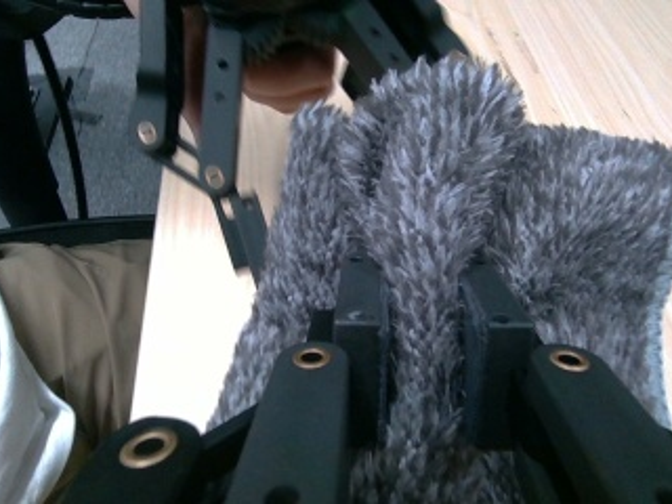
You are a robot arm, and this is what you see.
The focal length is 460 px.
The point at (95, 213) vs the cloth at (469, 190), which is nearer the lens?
The cloth at (469, 190)

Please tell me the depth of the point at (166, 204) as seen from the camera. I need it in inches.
About 11.3 in

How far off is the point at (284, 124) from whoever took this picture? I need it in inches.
About 12.8 in

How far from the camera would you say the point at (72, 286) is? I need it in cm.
About 34.4 cm

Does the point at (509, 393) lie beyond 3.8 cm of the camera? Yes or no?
Yes

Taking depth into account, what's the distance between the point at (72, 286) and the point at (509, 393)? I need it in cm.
About 35.0 cm

